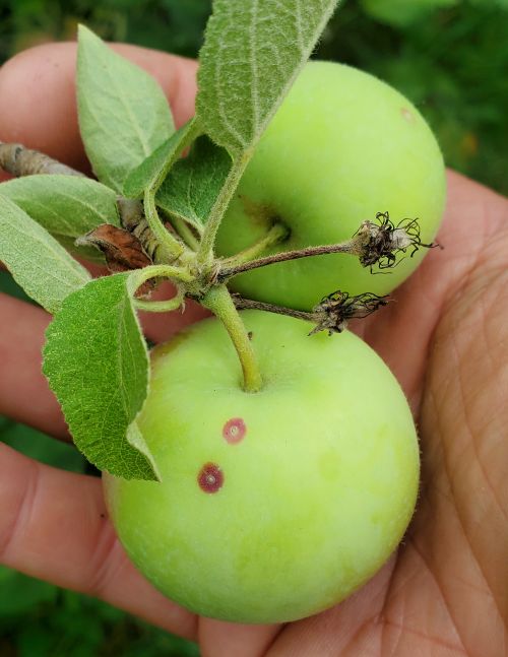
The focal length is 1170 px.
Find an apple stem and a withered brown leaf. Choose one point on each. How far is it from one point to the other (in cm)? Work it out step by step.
Apple stem: at (324, 311), depth ≈ 16.6 cm
Withered brown leaf: at (119, 251), depth ≈ 17.9 cm
Gap across the image ≈ 3.2 cm
Depth gap = 17.9 − 16.6 = 1.3 cm
Total distance = √(gap across the image² + depth gap²) = √(3.2² + 1.3²) = 3.5 cm
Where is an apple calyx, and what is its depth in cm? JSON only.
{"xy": [358, 247], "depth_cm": 15.8}
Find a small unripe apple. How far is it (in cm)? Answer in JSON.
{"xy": [269, 473], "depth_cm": 15.8}
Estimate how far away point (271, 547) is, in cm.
15.9
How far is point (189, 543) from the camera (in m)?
0.160
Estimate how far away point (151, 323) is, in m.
0.236
